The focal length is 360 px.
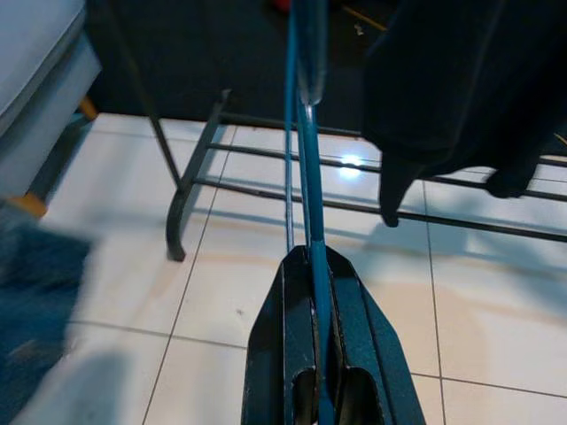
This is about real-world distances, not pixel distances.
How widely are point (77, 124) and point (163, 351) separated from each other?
0.752 metres

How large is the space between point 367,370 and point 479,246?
90.7 cm

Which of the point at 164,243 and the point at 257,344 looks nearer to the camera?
the point at 257,344

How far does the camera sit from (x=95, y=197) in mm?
914

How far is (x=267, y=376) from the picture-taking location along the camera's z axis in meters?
0.066

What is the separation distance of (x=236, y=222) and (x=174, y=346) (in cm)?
30.3

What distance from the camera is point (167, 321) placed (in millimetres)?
741

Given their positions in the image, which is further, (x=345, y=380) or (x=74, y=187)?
(x=74, y=187)

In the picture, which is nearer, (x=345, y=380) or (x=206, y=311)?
(x=345, y=380)

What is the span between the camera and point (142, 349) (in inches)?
27.99

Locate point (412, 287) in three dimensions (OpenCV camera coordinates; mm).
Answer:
(283, 175, 794)

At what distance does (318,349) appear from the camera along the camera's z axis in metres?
0.070

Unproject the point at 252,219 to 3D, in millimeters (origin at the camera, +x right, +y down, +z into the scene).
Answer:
(-78, 26, 867)

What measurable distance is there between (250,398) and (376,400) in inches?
0.88

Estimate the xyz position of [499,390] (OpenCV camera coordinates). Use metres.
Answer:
(0.407, 0.344, 0.677)

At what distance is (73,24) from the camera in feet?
2.725

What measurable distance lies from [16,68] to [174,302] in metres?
0.556

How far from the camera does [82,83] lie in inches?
36.04

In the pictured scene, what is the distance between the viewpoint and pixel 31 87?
72.3 cm

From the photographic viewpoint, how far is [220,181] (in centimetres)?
94.1

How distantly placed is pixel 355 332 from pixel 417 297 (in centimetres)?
77.9
